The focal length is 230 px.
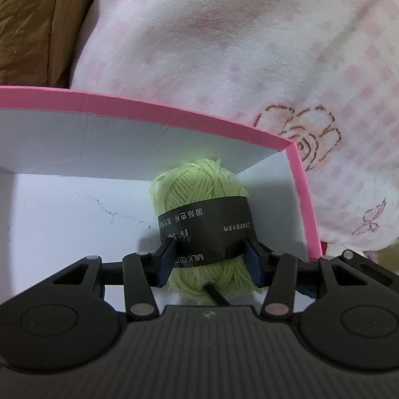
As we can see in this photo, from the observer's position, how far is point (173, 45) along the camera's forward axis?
0.361 feet

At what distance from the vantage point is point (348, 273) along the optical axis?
74 millimetres

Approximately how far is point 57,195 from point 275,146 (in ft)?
0.58

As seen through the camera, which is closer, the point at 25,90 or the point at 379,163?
the point at 25,90

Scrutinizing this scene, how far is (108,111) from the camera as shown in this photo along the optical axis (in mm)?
100

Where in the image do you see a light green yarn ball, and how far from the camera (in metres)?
(202,184), 0.145 metres

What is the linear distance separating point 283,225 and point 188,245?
0.263 feet

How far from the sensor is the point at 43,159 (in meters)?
0.13

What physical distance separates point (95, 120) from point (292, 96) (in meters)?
0.13

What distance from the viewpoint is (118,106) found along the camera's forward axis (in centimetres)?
9.8

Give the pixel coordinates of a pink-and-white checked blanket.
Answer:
(298, 76)

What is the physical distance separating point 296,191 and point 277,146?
0.04 meters

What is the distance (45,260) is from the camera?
144 mm

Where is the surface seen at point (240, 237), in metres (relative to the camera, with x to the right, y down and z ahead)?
(0.025, 0.023, 0.136)

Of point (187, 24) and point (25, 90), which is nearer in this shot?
point (25, 90)

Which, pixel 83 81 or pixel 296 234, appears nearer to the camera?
pixel 83 81

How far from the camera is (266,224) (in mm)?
186

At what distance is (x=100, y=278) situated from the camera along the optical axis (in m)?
0.09

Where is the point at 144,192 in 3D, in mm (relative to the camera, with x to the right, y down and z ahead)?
(-49, -6, 201)
